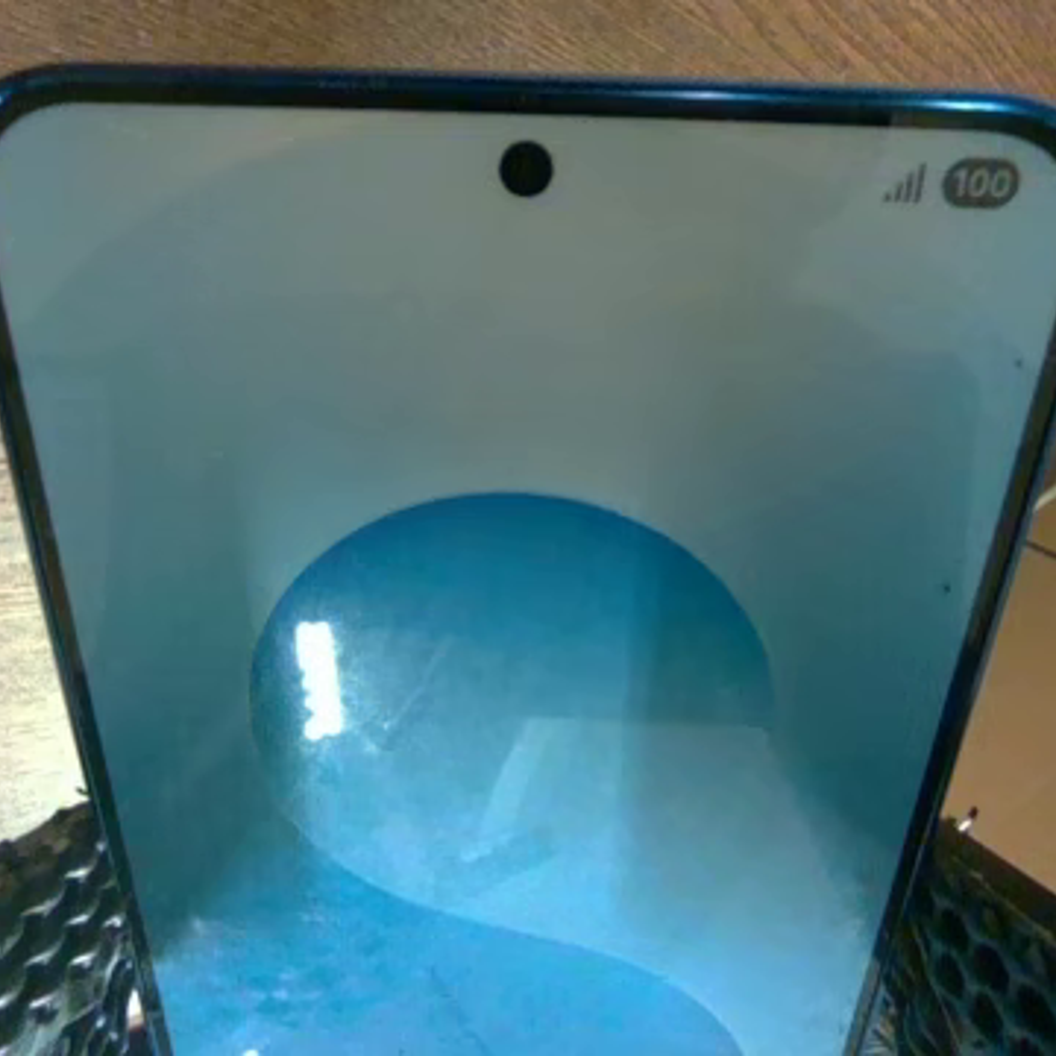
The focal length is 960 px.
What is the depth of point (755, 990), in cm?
9.1
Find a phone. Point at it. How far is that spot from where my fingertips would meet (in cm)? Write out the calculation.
Where the fingertips would meet: pixel (522, 867), depth ≈ 9.5 cm
Phone: pixel (532, 382), depth ≈ 6.2 cm
Ahead = object depth − fingertip depth = 6.2 − 9.5 = -3.3 cm
Right of the fingertips ≈ 0.1 cm
Down from the fingertips ≈ -4.3 cm
Straight-line distance = √(ahead² + right² + down²) = √((-3.3)² + 0.1² + (-4.3)²) = 5.4 cm
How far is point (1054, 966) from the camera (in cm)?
6.5
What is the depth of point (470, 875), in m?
0.09
